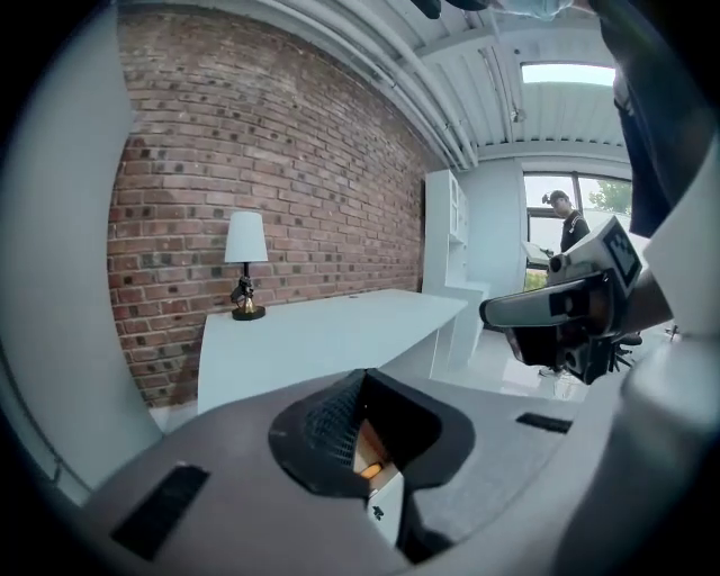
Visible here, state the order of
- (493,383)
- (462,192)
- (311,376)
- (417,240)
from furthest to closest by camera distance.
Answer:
(462,192), (417,240), (493,383), (311,376)

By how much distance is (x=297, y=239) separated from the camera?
32.21 inches

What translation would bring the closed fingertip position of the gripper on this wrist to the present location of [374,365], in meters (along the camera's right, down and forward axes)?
(0.013, 0.127, 0.258)

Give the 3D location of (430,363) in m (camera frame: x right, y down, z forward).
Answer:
(0.348, 0.413, 0.827)

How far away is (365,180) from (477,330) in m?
1.693

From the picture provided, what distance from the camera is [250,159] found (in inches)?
22.62

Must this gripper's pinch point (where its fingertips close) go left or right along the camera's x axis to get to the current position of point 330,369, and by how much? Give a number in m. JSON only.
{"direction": "left", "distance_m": 0.083}

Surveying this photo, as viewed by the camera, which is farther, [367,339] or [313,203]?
[313,203]

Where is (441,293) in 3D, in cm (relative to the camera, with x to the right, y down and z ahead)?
(78.8, 6.9, 166.0)

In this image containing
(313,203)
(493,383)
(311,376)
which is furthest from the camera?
(493,383)

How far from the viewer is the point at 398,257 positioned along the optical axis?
59.49 inches

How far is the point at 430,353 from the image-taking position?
2.702ft

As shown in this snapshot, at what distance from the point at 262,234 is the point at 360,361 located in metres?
0.567

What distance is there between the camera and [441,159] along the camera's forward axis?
85.78 inches

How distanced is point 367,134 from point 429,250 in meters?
1.223

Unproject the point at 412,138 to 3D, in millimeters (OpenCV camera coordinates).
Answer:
(530, -1652, 1516)

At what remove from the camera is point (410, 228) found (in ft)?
5.288

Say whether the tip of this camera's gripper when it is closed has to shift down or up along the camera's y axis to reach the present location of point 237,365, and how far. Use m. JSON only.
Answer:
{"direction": "down", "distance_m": 0.123}

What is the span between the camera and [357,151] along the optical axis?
1.005m

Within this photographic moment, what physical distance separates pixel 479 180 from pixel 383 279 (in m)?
2.702

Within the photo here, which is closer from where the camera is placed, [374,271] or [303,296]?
[303,296]

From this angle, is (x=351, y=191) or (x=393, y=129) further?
(x=393, y=129)

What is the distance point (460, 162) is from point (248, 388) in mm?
3389

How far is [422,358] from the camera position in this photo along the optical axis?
85.7 centimetres

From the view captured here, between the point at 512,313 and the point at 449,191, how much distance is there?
72.97 inches

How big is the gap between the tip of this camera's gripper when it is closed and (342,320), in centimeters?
55.7

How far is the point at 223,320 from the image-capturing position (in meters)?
0.531
